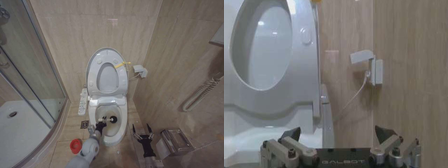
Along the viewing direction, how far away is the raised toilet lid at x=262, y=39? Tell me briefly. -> Around 562 mm.
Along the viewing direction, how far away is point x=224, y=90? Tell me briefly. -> Around 484 mm.
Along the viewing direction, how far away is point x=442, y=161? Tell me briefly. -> Around 358 mm.
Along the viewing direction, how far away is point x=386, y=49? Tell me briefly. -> Around 683 mm.
